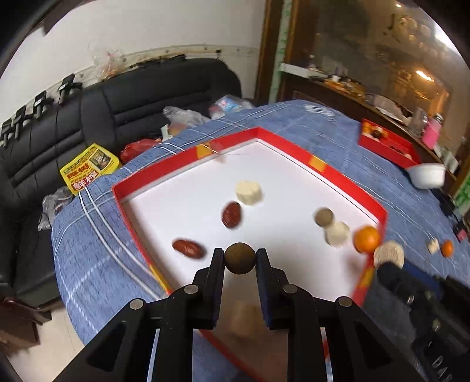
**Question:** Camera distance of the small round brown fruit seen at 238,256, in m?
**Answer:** Roughly 0.110 metres.

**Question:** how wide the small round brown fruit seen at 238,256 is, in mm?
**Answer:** Roughly 20 millimetres.

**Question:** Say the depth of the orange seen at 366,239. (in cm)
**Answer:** Roughly 16.4 centimetres.

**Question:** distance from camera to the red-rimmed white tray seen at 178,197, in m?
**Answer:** Roughly 0.206 metres.

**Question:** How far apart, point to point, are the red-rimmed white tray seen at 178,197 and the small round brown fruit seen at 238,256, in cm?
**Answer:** Roughly 12.6 centimetres.

